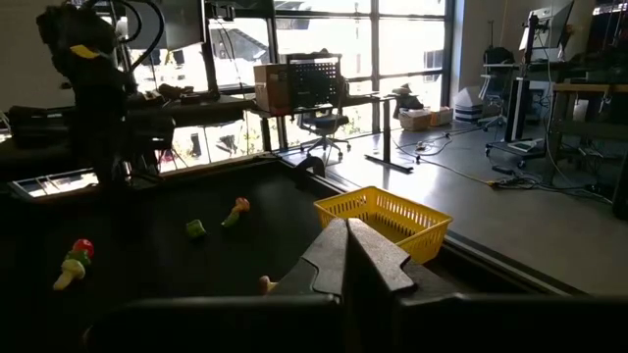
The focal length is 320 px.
point-to-point distance pixel (334,58)–pixel (568,94) (m)	2.14
point-to-point distance pixel (371,40)–pixel (592,181) (m)	2.95
point-to-point distance pixel (380,43)–pixel (164,70) (m)	2.83
pixel (334,58) z distance from camera (m)	3.11
pixel (478,65) or pixel (164,70) in front	pixel (164,70)
pixel (380,43) depth (from camera) (m)	4.34
pixel (568,94) camera range (m)	2.81
measured depth of pixel (371,40) (m)	4.26
